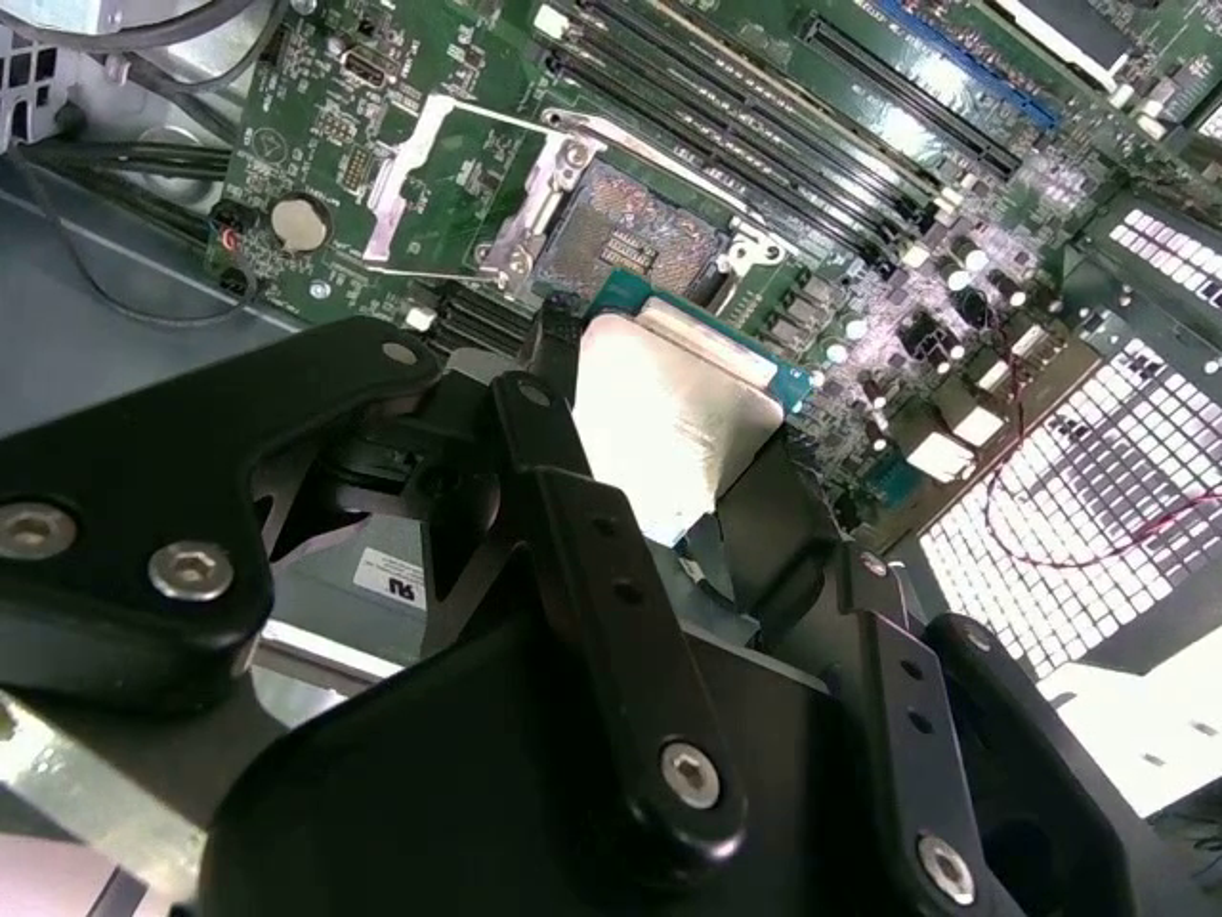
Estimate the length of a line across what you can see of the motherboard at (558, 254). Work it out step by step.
Real size ≈ 31.5 cm
Edges: (243, 254), (1062, 254)
Apparent size = 1062 - 243 = 819 px
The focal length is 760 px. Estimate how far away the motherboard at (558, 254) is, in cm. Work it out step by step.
Distance from the camera = focal length × real size / apparent size = 760 × 31.5 / 819 = 29.2 cm
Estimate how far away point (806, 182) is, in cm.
27.1
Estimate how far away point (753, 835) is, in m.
0.067
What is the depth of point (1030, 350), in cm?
29.3
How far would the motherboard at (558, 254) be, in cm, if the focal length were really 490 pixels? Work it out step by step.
Distance from the camera = focal length × real size / apparent size = 490 × 31.5 / 819 = 18.8 cm
